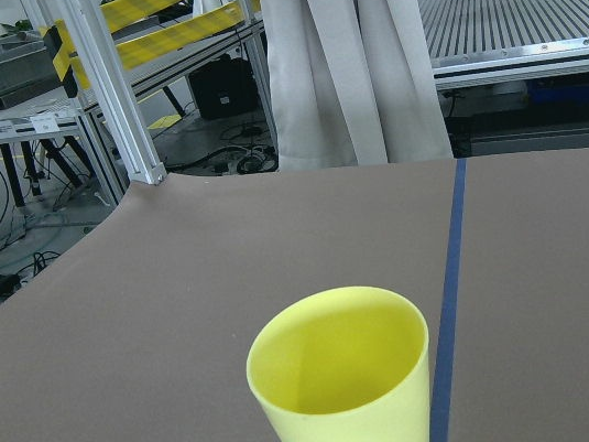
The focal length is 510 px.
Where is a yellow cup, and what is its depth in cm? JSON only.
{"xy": [338, 364], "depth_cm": 26.1}
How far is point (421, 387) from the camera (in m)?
0.205
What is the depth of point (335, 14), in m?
1.045
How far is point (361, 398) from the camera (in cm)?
26.1
